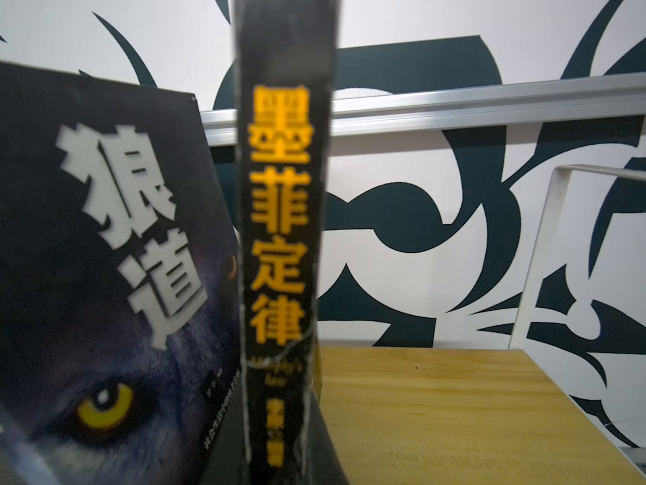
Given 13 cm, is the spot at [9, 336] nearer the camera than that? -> Yes.
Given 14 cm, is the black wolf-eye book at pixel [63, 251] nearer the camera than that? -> Yes.
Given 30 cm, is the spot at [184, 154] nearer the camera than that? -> Yes.
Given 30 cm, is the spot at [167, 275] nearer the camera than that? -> Yes.
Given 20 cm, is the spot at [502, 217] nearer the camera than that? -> No.
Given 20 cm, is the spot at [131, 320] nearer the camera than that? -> Yes.
